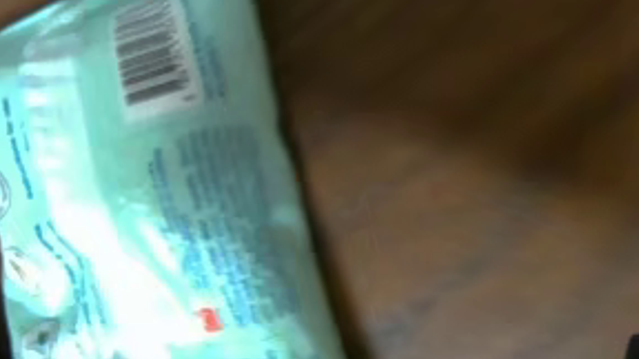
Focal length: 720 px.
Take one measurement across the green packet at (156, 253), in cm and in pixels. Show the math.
True span: about 7.0 cm
Endpoints: (2, 294), (305, 215)
Span in pixels = sqrt((305 - 2)^2 + (294 - 215)^2) = 313 px
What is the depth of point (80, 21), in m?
0.158
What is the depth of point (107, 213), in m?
0.147
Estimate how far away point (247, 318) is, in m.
0.144
